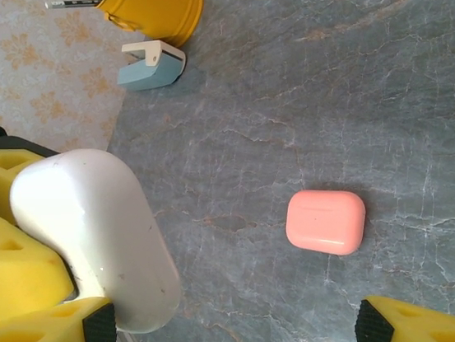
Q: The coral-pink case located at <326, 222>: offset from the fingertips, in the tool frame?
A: Right: 0.063 metres, then down: 0.047 metres, then forward: 0.124 metres.
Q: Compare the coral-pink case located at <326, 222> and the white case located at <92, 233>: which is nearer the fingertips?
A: The white case.
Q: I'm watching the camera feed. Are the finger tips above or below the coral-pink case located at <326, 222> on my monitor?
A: Below.
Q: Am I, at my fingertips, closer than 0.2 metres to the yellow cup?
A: Nope.
